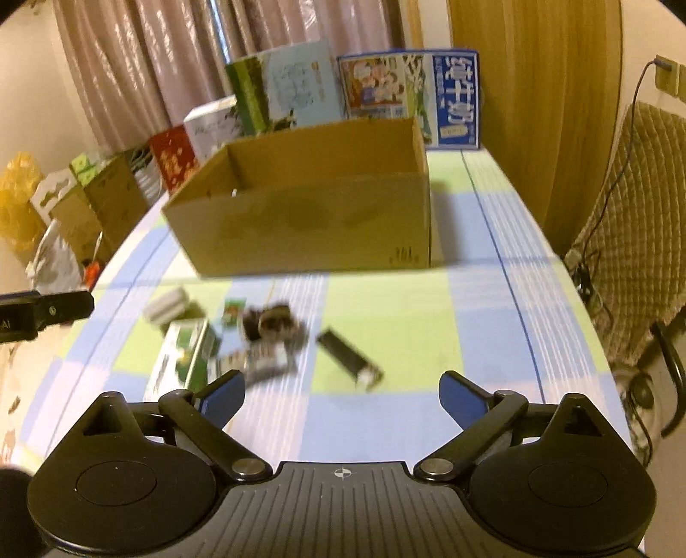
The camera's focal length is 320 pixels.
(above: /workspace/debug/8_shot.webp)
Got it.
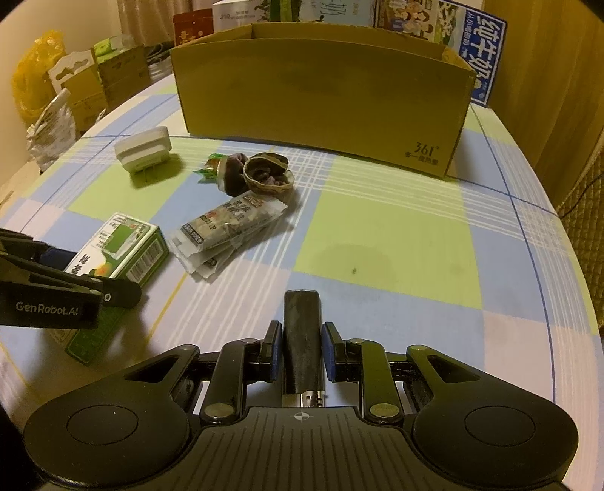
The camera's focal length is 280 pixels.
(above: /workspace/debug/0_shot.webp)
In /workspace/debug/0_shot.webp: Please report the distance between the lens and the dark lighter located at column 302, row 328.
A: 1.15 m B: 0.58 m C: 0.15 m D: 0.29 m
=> C
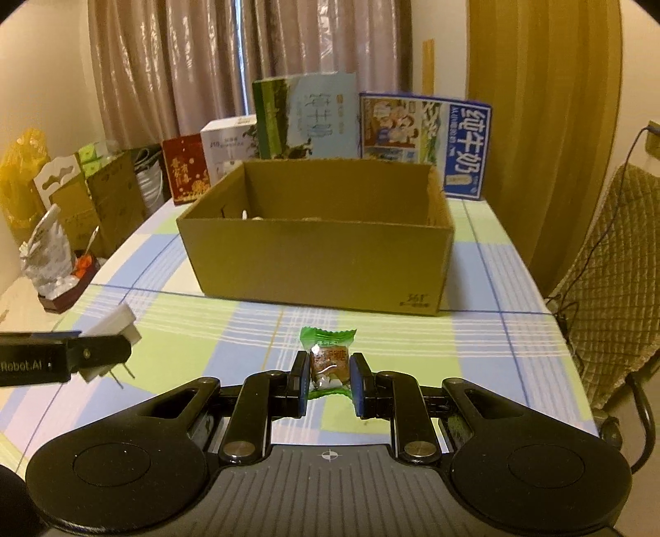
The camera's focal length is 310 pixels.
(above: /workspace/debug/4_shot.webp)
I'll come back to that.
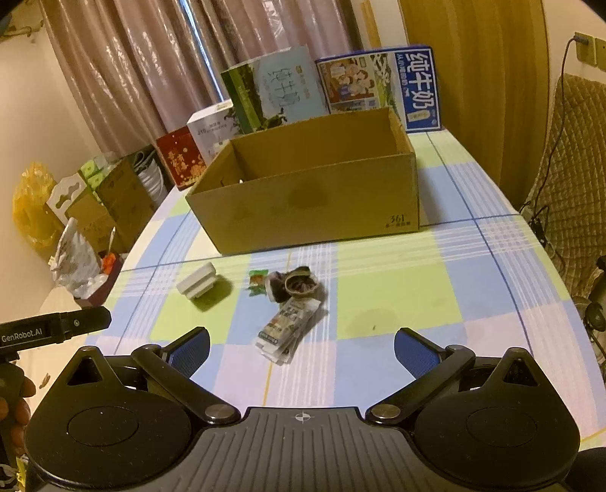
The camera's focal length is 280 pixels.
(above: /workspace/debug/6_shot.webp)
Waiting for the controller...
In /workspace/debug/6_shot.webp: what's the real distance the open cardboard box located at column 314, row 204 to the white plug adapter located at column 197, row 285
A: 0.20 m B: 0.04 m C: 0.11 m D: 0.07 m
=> A
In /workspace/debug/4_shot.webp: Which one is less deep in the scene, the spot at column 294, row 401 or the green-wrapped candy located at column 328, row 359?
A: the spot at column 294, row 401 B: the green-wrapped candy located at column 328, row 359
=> A
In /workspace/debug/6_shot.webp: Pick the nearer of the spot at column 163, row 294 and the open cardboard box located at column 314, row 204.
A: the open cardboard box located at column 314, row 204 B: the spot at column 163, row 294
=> A
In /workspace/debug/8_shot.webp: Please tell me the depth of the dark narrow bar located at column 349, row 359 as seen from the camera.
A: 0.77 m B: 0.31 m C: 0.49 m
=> B
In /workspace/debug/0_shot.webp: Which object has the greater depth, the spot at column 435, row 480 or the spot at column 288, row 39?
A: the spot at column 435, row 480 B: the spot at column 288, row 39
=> B
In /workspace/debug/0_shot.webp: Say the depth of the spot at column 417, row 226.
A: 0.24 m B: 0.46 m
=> A
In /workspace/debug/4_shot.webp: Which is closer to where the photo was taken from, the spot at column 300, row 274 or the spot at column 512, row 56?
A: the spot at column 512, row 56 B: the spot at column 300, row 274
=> B
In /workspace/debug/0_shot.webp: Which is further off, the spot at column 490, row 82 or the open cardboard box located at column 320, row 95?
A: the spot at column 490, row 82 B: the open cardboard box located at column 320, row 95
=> A
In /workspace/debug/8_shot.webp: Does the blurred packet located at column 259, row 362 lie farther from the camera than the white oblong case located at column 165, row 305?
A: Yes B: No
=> B
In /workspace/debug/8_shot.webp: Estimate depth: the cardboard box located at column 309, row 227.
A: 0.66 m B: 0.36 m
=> B
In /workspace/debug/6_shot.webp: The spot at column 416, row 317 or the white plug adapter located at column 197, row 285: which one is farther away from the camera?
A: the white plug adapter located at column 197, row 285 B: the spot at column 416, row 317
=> A
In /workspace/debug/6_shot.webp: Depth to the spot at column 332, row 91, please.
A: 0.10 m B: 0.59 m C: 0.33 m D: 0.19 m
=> B
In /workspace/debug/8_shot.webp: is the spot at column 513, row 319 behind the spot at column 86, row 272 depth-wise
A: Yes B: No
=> B
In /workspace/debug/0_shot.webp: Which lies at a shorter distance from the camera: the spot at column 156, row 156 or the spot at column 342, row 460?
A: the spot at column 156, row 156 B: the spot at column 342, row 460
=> B
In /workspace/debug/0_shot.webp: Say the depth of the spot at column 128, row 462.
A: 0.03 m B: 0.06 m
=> A
